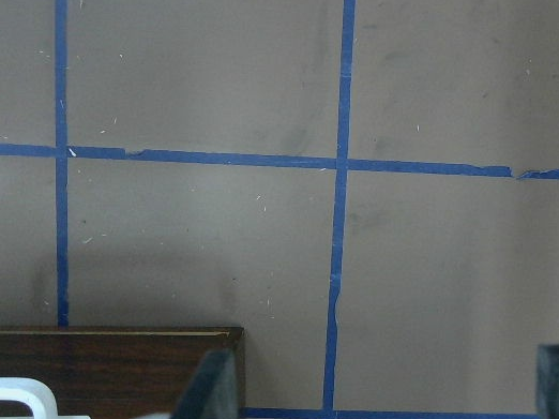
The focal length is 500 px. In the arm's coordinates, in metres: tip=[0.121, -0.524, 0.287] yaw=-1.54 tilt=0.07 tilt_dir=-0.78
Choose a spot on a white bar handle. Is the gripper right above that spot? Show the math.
White bar handle: at (27, 390)
Where the gripper would land: (346, 223)
Offset right in the image ≈ -0.215 m
Offset up in the image ≈ -0.084 m
Image right, in the arm's axes = (cos(yaw), sin(yaw)) = (cos(-1.54), sin(-1.54)) = (0.031, -1.000)
Image up, in the arm's axes = (-sin(yaw), cos(yaw)) = (1.000, 0.031)
Move = offset right × image right + offset up × image up = -0.215 × (0.031, -1.000) + (-0.084) × (1.000, 0.031) = (-0.091, 0.212) m
Goal = tip + move = (0.121, -0.524) + (-0.091, 0.212) = (0.030, -0.312) m
Distance to move = √((-0.091)² + 0.212²) = 0.231 m
Lined up (within 0.02 m)? 0.231 ≥ 0.02, so no
